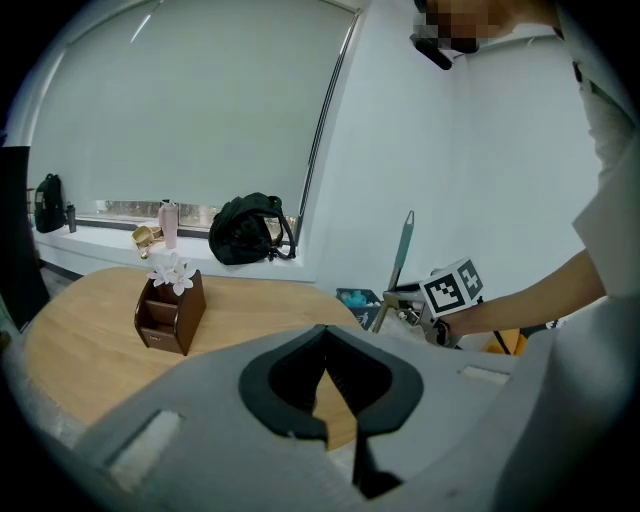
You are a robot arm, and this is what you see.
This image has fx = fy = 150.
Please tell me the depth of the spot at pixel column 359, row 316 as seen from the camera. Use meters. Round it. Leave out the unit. 0.80
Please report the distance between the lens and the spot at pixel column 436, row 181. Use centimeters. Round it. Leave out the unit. 93
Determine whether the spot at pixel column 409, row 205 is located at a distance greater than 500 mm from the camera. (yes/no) yes
